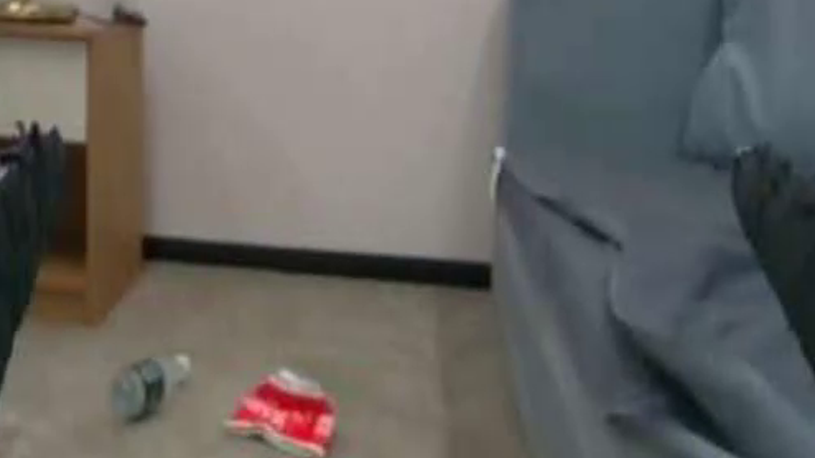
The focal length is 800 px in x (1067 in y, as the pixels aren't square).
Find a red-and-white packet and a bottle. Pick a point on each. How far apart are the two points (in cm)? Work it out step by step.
Red-and-white packet: pixel (290, 412), depth ≈ 126.1 cm
Bottle: pixel (147, 379), depth ≈ 127.2 cm
Gap in the image plane ≈ 23.2 cm
Depth gap = 127.2 − 126.1 = 1.1 cm
Straight-line distance = √(gap in the image plane² + depth gap²) = √(23.2² + 1.1²) = 23.2 cm
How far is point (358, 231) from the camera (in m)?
1.926
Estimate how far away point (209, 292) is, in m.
1.798
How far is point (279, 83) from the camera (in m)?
1.903
